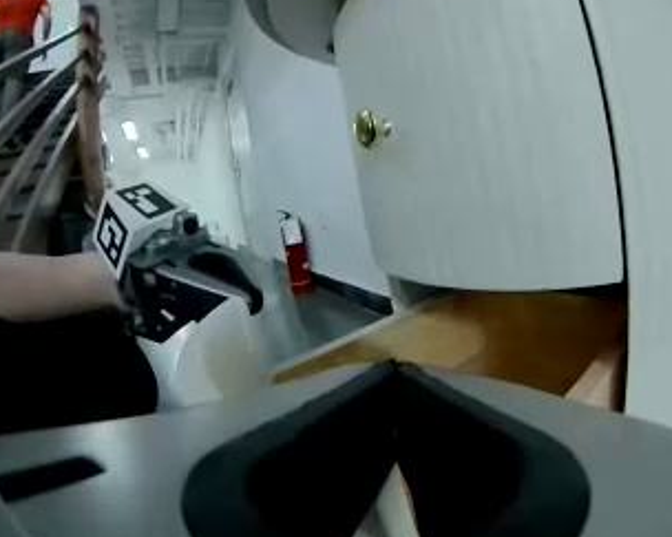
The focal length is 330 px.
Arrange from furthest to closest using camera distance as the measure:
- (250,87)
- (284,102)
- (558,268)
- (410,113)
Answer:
1. (250,87)
2. (284,102)
3. (410,113)
4. (558,268)

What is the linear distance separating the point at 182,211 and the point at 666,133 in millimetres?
415

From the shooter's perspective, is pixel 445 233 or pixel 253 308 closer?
pixel 445 233

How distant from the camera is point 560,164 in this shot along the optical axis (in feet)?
0.462

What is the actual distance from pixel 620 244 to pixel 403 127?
14.9 cm

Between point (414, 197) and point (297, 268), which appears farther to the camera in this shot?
point (297, 268)

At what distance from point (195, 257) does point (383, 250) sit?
19.8 centimetres

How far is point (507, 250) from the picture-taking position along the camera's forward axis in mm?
173

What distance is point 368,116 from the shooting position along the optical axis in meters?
0.204

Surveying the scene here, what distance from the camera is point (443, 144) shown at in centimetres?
18.0

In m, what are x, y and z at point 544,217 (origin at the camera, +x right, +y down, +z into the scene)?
(0.111, -0.025, 0.154)

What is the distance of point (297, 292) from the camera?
211.6 centimetres

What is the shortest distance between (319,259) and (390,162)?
1.772m

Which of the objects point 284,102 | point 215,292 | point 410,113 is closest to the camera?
point 410,113

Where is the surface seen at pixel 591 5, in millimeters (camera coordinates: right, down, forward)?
(125, -131, 104)

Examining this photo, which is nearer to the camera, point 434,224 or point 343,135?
point 434,224

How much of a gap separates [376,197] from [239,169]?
3.587m

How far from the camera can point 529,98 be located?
13.8 cm

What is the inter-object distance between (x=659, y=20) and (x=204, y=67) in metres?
4.707

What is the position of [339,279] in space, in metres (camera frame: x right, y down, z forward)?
(0.016, 0.060, 1.800)

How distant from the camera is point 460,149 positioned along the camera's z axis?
17.2cm

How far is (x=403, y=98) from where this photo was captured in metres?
0.192

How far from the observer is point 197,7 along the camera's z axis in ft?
8.772
